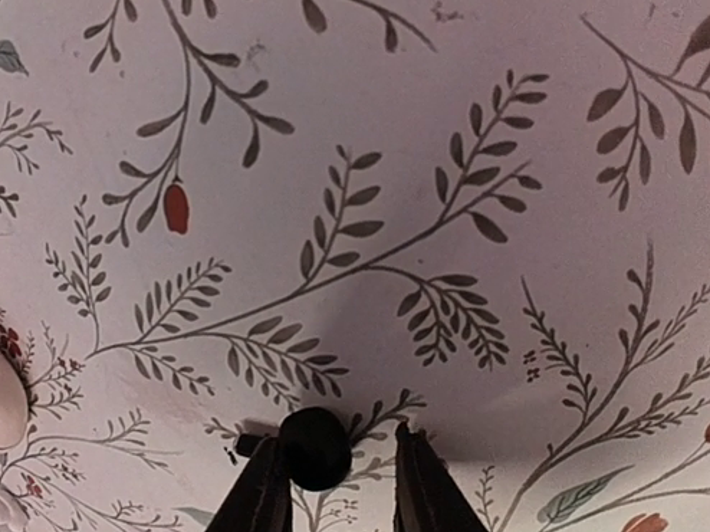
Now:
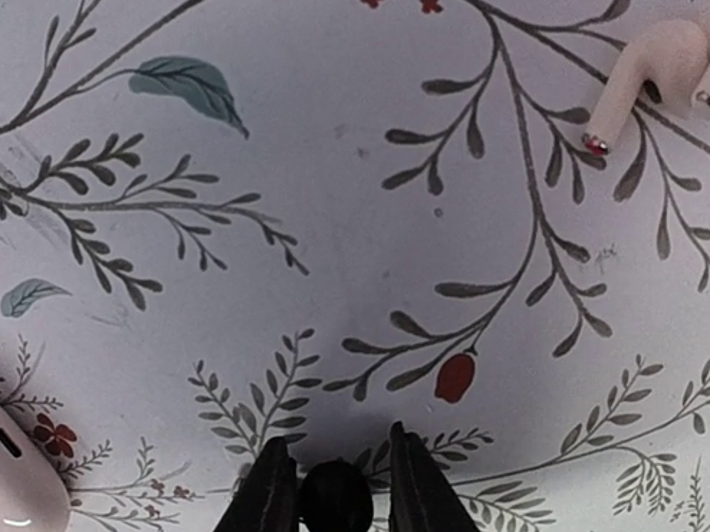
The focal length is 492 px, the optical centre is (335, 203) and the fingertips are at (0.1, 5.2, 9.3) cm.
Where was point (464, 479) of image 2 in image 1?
[229, 317]
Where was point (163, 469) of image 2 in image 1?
[59, 346]
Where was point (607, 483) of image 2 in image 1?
[386, 319]
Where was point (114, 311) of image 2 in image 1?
[6, 225]
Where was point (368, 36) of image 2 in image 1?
out of view
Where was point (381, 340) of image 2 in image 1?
[120, 188]
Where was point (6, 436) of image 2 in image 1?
out of view
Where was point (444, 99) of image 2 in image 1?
out of view
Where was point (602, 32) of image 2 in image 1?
out of view
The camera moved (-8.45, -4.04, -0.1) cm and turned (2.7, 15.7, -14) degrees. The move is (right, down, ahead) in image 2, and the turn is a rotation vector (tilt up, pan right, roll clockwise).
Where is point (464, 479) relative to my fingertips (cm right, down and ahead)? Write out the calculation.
In image 1: (229, 317)
Lens distortion: noticeable, but triangulation still works here
Corrected for the turn = (229, 317) rotated by (-2.7, -15.7, 14) degrees = (42, 305)
Shift in x = 42 - 464 = -422 px
Pixels from centre = 42 - 335 = -293 px
Depth = (focal length · move right - pixels from centre · move ahead) / shift = (492 · (-8.45) - (-293) · (-0.1)) / (-422) = (-4157.4 - 29.3) / (-422) = -4186.7 / (-422) = 9.9 cm
Right of the camera ≈ 3.0 cm
Down from the camera ≈ 6.4 cm
From the fingertips = (right, down, depth) - fingertips = (3.0, 6.4, 9.9) - (0.1, 5.2, 9.3) = (2.9, 1.2, 0.6) cm
Between the fingers? maybe
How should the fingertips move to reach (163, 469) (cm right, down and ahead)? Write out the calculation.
In image 1: (59, 346)
Lens distortion: too large to triangulate
Estimated depth ≈ 10.1 cm
Right of the camera ≈ -4.1 cm
Down from the camera ≈ 6.4 cm
From the fingertips = (right, down, depth) - fingertips = (-4.1, 6.4, 10.1) - (0.1, 5.2, 9.3) = (-4.2, 1.2, 0.8) cm
Between the fingers? maybe
